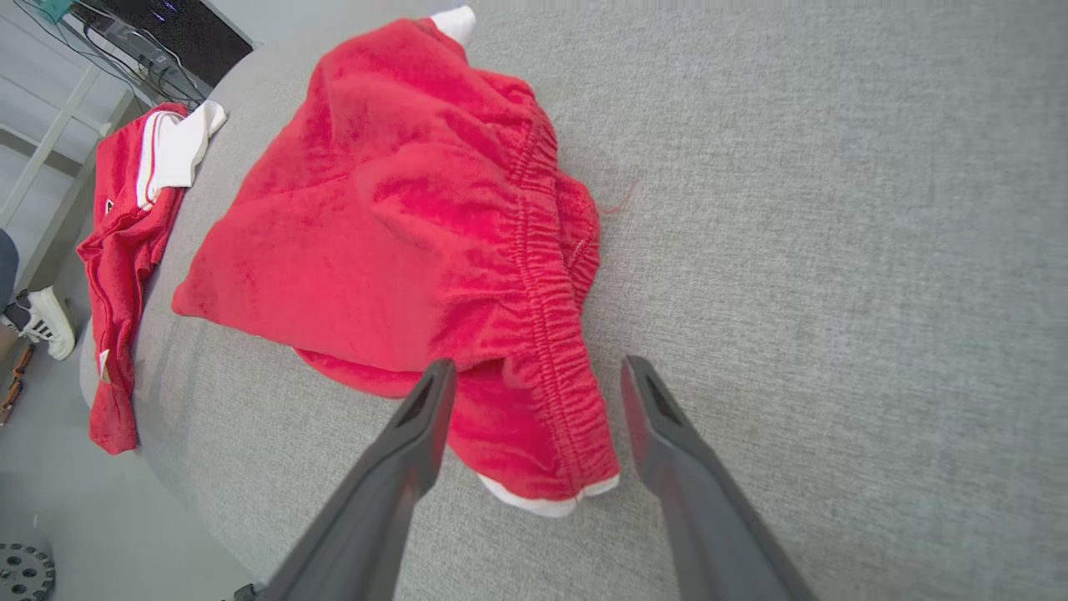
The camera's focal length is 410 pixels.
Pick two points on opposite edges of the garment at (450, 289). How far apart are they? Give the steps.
True size ≈ 12.4 cm
Edges: (390, 396), (548, 119)
Apparent size = √((548 - 390)² + (396 - 119)²) = 319 px
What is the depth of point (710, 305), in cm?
14.4
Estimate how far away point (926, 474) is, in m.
0.106
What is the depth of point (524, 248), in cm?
12.9
